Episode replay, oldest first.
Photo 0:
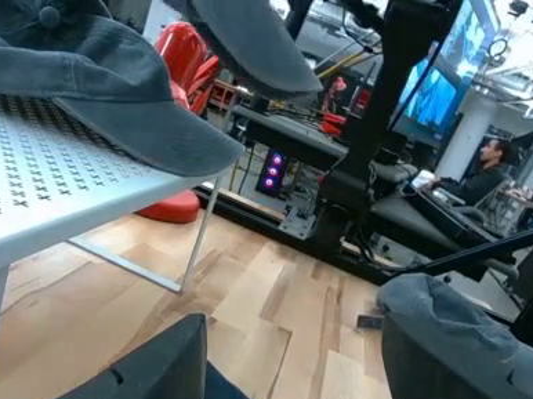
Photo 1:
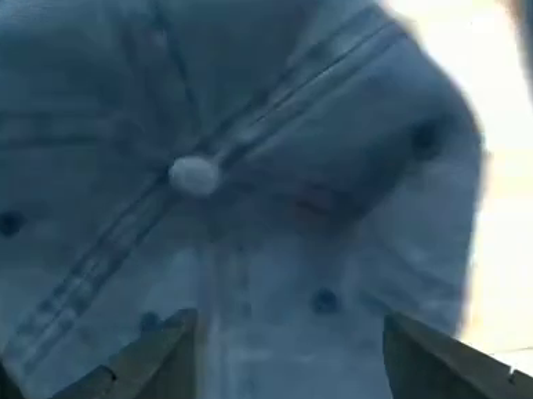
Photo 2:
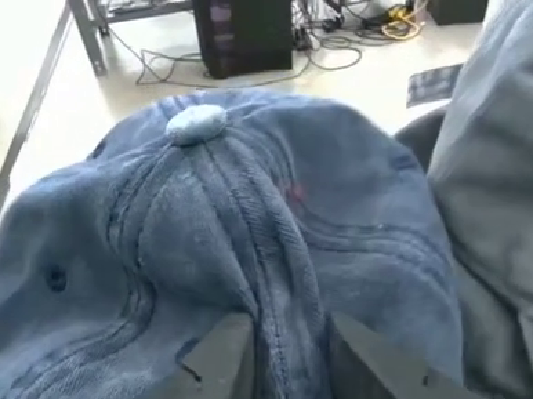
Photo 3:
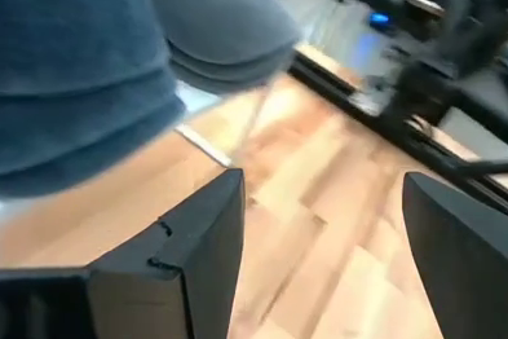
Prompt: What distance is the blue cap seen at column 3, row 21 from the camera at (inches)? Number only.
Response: 7.7

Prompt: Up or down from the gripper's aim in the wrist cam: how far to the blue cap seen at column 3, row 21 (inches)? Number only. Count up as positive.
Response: 1.2

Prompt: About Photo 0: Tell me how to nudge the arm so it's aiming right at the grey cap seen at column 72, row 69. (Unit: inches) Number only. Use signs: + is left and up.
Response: 5.7, 2.8

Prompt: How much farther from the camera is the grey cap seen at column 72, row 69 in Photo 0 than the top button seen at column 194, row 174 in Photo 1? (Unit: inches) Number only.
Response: 6.8

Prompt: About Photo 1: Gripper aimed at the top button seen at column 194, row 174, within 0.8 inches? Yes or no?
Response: No

